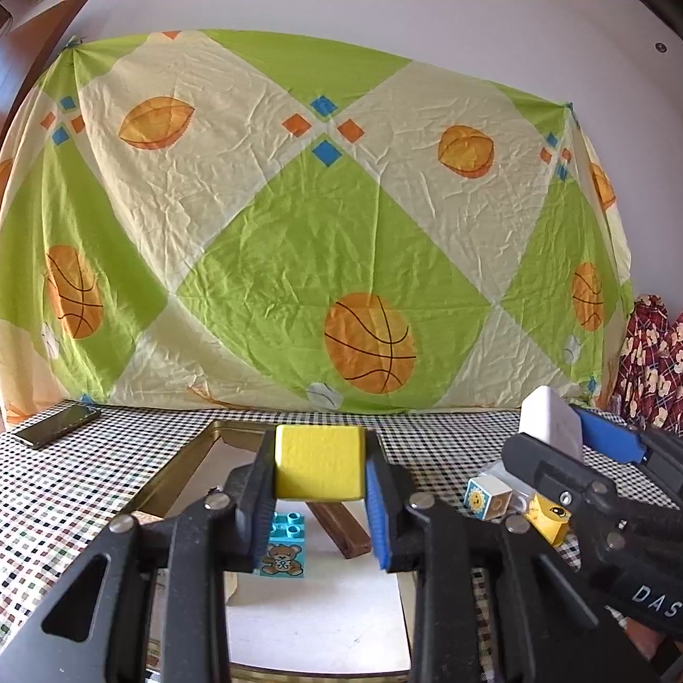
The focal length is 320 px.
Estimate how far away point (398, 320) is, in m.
0.498
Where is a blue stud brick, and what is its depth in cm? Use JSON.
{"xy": [282, 560], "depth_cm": 18.6}
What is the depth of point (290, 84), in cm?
40.3
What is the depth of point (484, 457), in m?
0.390
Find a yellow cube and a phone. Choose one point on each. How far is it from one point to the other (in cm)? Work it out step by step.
Yellow cube: pixel (318, 458), depth: about 10.0 cm
Phone: pixel (70, 418), depth: about 39.3 cm
Gap across the image: about 40.2 cm
Depth gap = 39.3 - 10.0 = 29.3 cm
Distance = sqrt(gap across the image^2 + depth gap^2) = sqrt(40.2^2 + 29.3^2) = 49.7 cm
